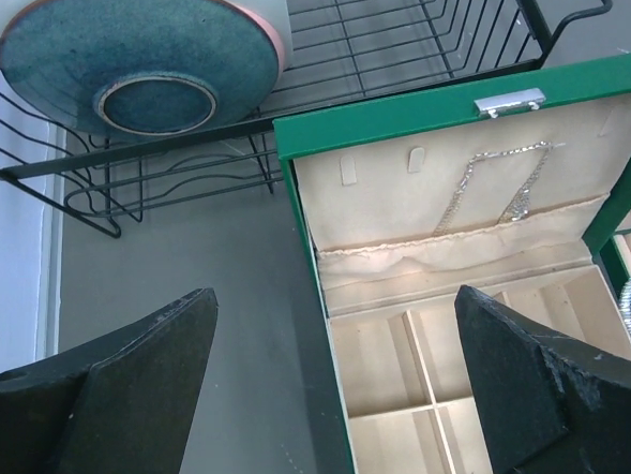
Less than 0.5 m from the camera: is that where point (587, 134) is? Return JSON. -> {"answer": true}
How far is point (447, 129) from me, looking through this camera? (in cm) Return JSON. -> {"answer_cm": 22.9}
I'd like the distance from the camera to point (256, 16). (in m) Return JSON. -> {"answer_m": 0.324}
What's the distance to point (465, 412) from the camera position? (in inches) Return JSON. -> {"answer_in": 13.6}
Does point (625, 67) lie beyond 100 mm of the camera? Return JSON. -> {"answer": true}
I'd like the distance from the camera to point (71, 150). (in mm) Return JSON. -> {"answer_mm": 464}
